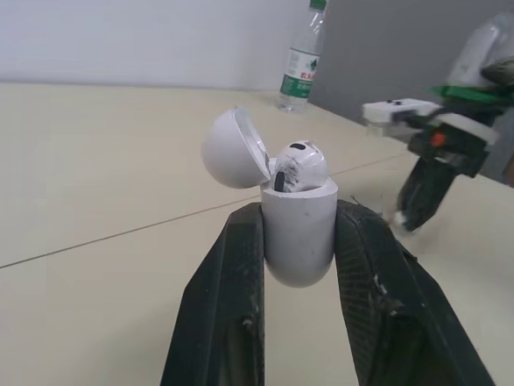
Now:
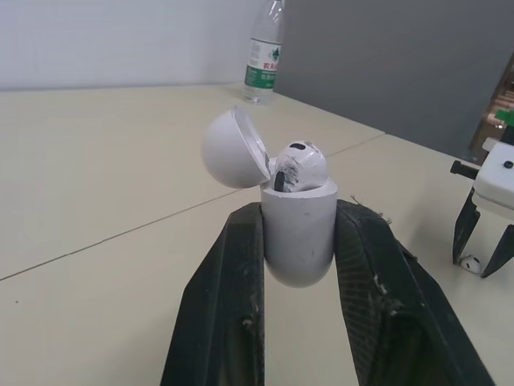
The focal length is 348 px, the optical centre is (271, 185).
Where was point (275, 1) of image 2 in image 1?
[317, 13]
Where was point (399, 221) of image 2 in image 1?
[429, 236]
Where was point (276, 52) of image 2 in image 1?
[314, 62]
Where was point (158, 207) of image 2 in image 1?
[193, 200]
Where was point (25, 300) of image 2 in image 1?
[68, 272]
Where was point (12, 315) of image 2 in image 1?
[56, 284]
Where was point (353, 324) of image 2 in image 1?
on the gripper
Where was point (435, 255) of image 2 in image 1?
[464, 273]
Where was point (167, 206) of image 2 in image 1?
[201, 200]
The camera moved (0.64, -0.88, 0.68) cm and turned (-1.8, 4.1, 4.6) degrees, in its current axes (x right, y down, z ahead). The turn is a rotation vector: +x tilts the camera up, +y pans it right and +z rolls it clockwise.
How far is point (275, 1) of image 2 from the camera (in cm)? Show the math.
In image 1: (317, 13)
Lens distortion: small
With the camera's turn undone = (317, 13) rotated by (1.8, -4.1, -4.6) degrees = (278, -2)
Shift in x = 278 - 275 = 3 px, too small to triangulate
Depth by eye ≈ 64.7 cm
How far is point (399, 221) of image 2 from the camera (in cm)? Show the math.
In image 1: (429, 236)
Lens distortion: small
With the camera's turn undone = (429, 236) rotated by (1.8, -4.1, -4.6) degrees = (402, 212)
Shift in y = 212 - 221 = -9 px, too small to triangulate
Depth by eye ≈ 36.6 cm
